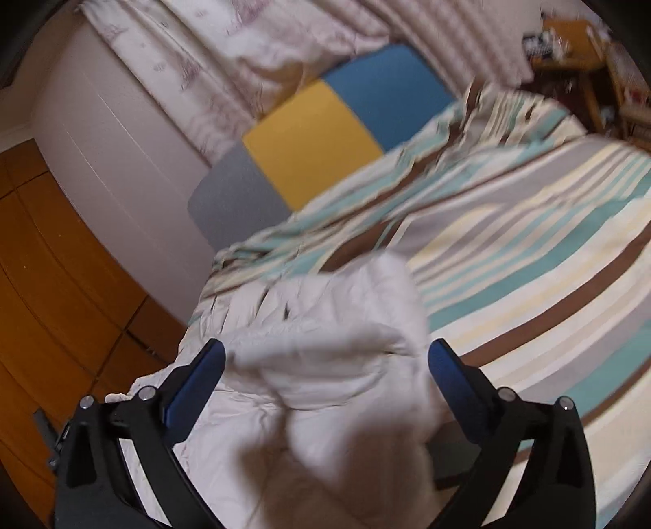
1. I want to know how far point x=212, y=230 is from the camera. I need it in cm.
99.5 centimeters
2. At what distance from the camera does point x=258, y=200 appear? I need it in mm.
908 millimeters
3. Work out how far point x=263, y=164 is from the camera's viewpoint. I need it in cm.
85.5 centimeters
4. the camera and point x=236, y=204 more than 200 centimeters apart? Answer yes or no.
No
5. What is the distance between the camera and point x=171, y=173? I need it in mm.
1119 millimeters
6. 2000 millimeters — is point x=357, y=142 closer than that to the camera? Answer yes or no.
Yes
